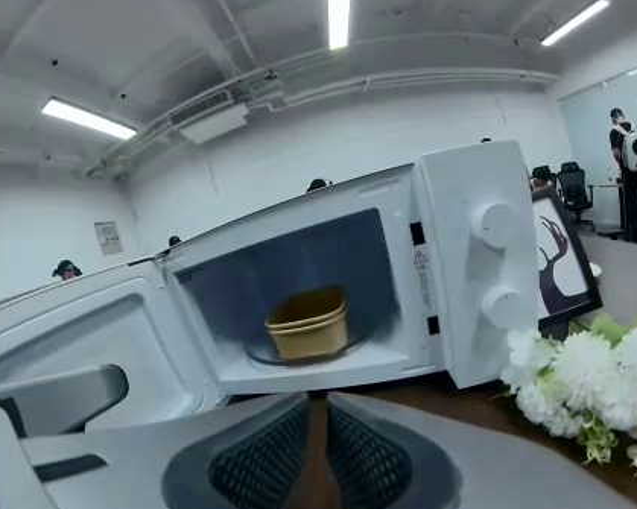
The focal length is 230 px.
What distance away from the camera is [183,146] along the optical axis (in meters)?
3.742

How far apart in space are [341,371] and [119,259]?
15.426 feet

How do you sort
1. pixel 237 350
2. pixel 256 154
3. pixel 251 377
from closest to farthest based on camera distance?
pixel 251 377
pixel 237 350
pixel 256 154

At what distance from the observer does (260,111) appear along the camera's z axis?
139.45 inches

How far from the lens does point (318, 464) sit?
175mm

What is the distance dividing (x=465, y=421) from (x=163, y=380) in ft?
1.204

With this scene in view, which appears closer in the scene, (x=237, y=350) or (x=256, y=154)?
(x=237, y=350)

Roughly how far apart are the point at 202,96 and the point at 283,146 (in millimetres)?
1406

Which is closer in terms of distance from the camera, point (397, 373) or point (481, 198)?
point (481, 198)

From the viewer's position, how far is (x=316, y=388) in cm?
27.9

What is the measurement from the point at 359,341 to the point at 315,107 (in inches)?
158.01

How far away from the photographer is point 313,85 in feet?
10.044

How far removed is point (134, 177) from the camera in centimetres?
387.8

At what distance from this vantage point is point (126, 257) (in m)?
3.529

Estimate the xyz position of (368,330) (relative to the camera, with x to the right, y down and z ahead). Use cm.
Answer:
(8.2, 12.3, 35.4)

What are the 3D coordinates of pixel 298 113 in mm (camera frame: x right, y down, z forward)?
(-324, -2296, 3490)

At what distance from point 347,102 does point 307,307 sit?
3.942 m

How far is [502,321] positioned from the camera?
0.169 metres

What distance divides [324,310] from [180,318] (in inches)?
9.38

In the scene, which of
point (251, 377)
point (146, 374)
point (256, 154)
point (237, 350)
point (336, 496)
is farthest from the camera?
point (256, 154)

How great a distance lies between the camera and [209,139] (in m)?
3.549

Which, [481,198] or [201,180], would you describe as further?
[201,180]

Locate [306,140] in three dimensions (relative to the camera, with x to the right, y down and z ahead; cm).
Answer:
(-19.7, -182.4, 354.1)
